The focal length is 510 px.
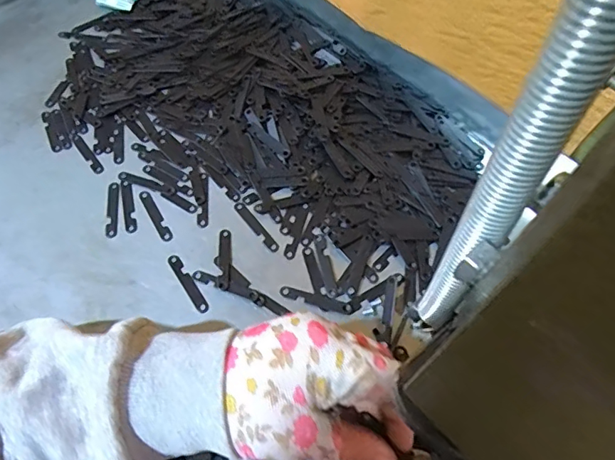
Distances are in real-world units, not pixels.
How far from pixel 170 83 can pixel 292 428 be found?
0.344 metres

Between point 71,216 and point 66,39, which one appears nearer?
point 71,216

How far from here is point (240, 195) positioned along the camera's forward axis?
16.00 inches

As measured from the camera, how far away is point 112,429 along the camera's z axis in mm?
236

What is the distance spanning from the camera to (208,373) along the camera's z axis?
0.246m

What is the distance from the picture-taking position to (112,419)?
23.6 cm

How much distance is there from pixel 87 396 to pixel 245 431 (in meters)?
0.082

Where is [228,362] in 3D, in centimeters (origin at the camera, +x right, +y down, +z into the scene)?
(-4.0, 6.6, 24.8)

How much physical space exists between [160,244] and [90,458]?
6.77 inches

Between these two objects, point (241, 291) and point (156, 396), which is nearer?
point (156, 396)

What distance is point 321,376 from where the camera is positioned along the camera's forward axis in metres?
0.244

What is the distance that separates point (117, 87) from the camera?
463mm

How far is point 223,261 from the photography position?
0.375m

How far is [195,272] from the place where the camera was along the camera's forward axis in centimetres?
37.1

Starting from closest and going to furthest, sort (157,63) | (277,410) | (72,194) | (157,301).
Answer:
1. (277,410)
2. (157,301)
3. (72,194)
4. (157,63)

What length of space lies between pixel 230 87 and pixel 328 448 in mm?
323

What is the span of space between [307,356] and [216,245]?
0.163m

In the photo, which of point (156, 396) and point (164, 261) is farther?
point (164, 261)

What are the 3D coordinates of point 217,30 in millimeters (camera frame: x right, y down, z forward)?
(-91, -198, 496)

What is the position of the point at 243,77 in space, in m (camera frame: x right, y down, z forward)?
(-0.059, -0.140, 0.459)

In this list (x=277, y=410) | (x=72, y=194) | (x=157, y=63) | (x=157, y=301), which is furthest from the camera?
(x=157, y=63)

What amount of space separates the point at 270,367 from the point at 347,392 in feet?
0.128

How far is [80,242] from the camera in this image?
14.91 inches
